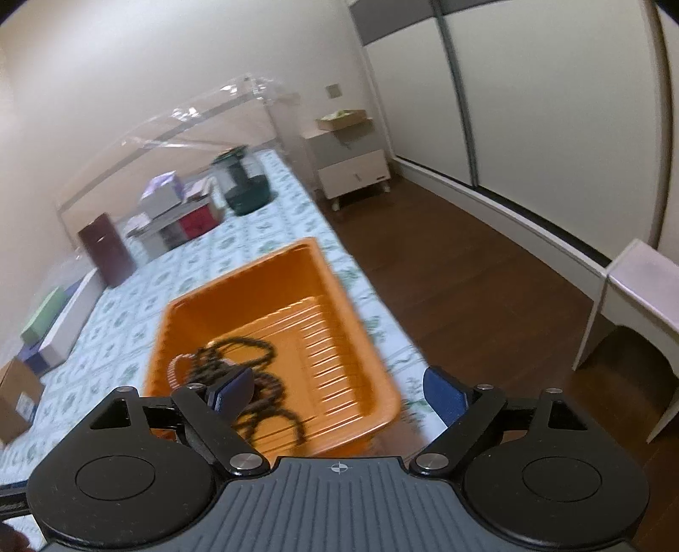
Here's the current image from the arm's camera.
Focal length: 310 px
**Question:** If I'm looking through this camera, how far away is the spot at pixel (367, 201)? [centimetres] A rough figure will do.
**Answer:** 187 cm

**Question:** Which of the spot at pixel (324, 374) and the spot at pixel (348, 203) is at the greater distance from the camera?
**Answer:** The spot at pixel (348, 203)

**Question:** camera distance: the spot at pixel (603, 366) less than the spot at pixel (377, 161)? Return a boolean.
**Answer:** True

